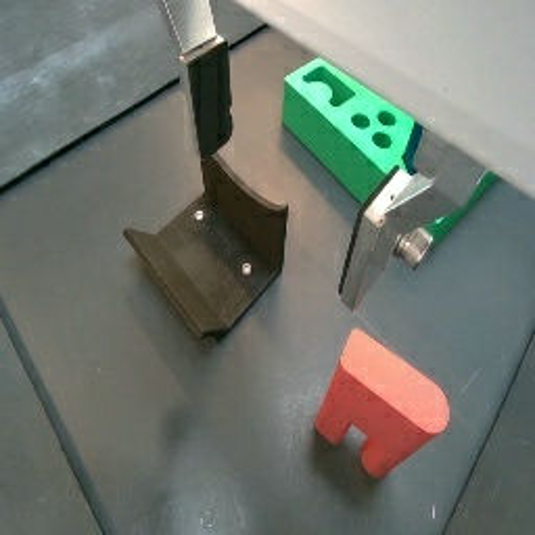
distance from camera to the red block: 7.2in
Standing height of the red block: 4.0in
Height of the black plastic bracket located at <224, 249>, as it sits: 2.4in
